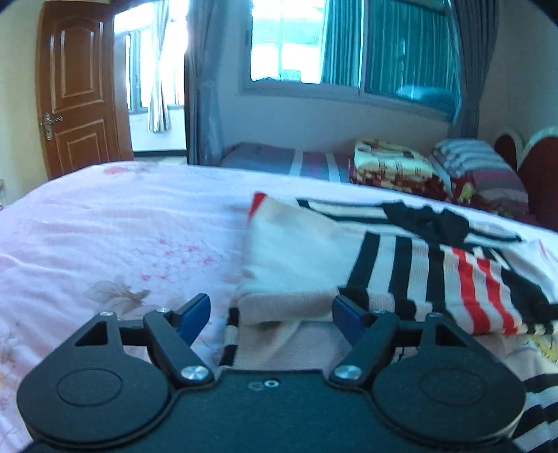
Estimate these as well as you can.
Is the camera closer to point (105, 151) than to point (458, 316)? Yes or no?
No.
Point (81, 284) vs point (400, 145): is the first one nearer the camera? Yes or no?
Yes.
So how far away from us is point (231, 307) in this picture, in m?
0.19
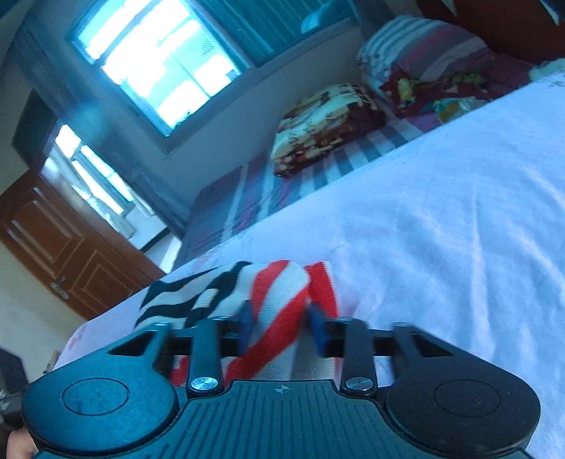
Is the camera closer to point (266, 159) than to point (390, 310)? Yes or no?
No.
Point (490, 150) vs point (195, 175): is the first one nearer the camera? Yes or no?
Yes.
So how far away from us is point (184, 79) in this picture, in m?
1.47
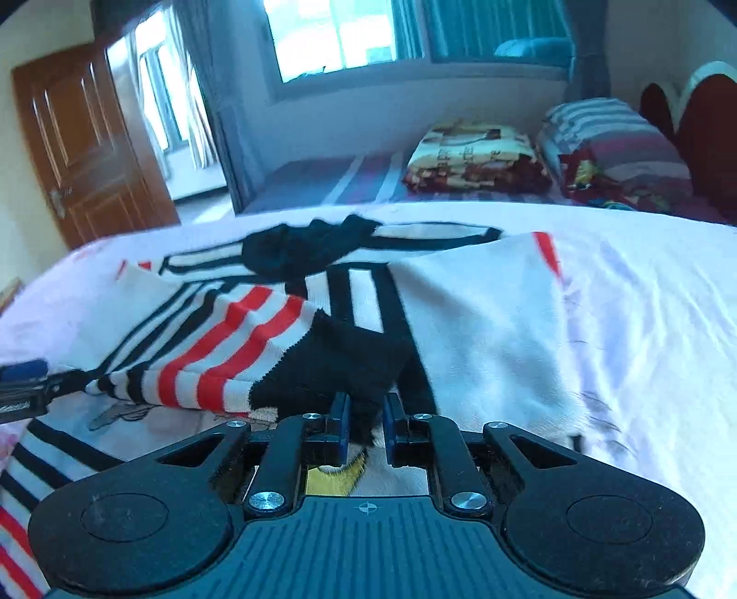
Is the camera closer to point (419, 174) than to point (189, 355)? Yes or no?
No.
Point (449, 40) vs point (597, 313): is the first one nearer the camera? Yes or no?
No.
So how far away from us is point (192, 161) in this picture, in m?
3.18
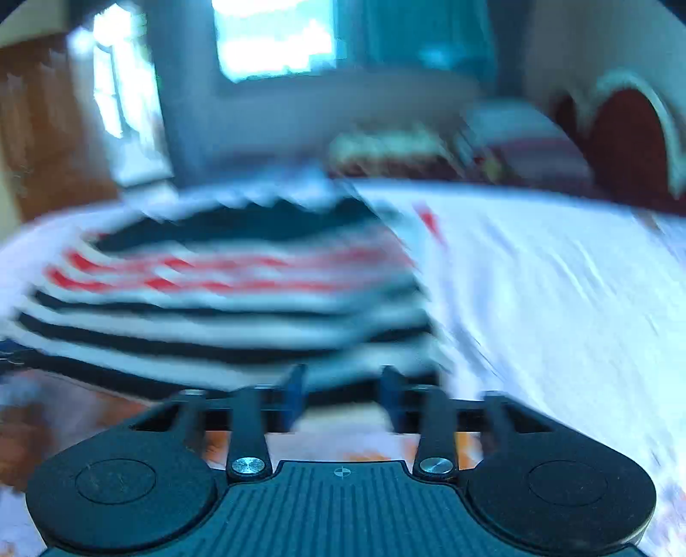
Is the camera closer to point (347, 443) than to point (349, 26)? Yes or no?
Yes.
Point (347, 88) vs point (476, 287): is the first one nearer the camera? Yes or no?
No.
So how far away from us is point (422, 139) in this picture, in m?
1.21
